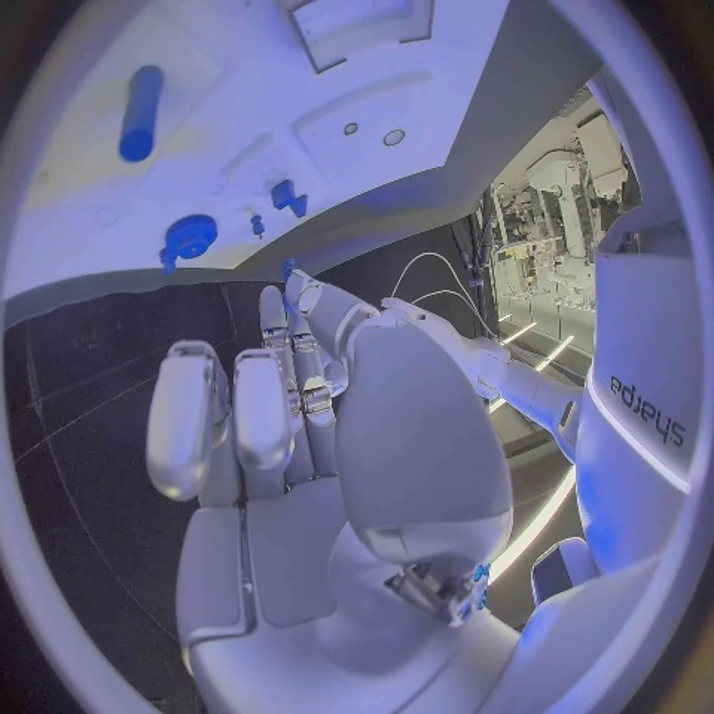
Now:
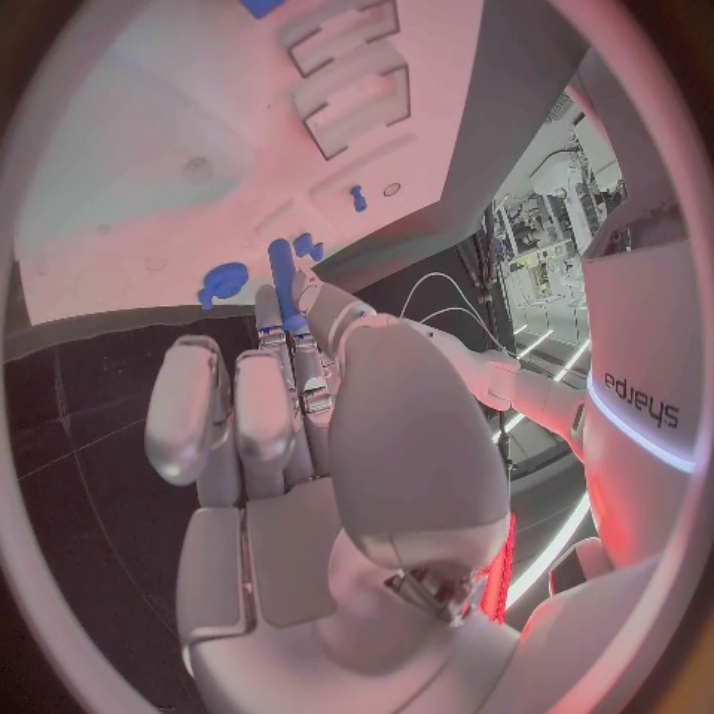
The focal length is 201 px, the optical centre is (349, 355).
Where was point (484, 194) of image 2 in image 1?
[489, 171]
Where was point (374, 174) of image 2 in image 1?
[374, 112]
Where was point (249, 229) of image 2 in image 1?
[216, 170]
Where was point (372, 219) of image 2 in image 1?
[367, 173]
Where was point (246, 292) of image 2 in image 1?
[215, 252]
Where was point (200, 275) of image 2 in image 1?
[160, 231]
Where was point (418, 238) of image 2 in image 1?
[414, 209]
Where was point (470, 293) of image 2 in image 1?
[463, 276]
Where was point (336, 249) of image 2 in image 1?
[324, 206]
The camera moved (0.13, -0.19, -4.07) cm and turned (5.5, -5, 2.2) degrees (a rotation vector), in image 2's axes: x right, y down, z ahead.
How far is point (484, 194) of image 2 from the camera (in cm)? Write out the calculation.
Match in image 1: (489, 171)
Lens distortion: too large to triangulate
Depth by eye ~ 28.5 cm
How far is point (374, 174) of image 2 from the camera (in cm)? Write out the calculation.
Match in image 1: (374, 112)
Lens distortion: too large to triangulate
Depth by eye ~ 17.1 cm
